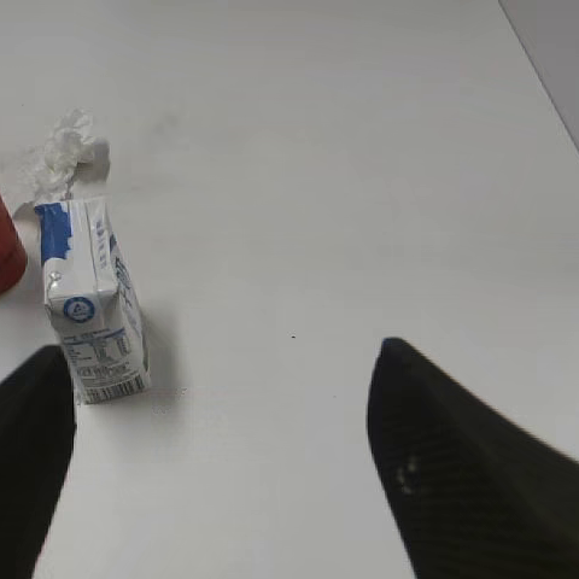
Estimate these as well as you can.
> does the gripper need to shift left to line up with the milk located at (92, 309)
yes
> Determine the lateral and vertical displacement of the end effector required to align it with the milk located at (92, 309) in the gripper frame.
56 millimetres left / 52 millimetres down
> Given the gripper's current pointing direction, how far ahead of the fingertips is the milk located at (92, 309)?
~132 millimetres
